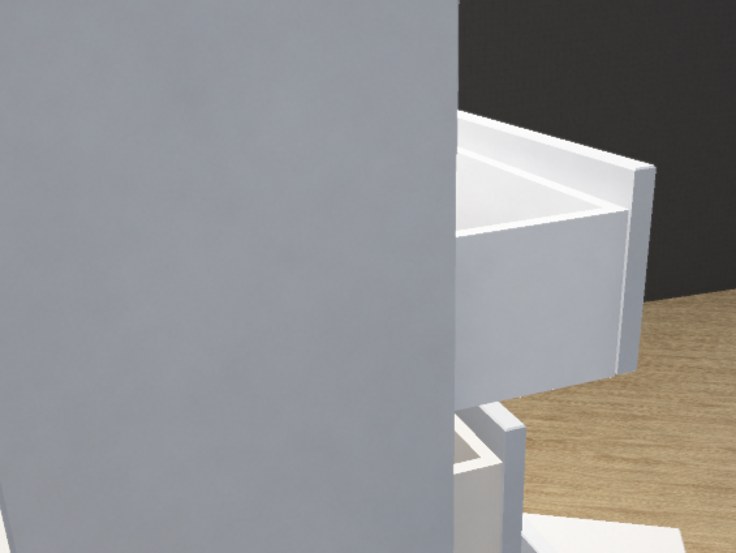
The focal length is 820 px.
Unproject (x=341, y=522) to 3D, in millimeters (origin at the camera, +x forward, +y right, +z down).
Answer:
(382, -12, 115)

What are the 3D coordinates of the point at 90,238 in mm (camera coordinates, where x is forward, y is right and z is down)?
(298, -103, -14)

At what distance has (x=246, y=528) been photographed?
1.193ft

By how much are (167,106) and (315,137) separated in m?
0.058

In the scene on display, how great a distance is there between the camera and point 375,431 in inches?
14.65

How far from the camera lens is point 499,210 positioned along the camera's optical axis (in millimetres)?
515

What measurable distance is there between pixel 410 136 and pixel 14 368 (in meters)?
0.179

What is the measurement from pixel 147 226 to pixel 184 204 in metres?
0.016

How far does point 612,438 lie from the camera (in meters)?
2.832

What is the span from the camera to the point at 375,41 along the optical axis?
31.5 cm

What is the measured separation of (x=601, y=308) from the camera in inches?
16.81

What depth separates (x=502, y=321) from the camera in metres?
0.407

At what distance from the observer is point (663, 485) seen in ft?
8.454

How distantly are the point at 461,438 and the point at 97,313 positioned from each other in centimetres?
23.1

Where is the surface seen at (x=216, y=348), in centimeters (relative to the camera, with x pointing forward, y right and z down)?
(33.1, -6.2, 2.9)

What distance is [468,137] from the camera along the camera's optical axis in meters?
0.555
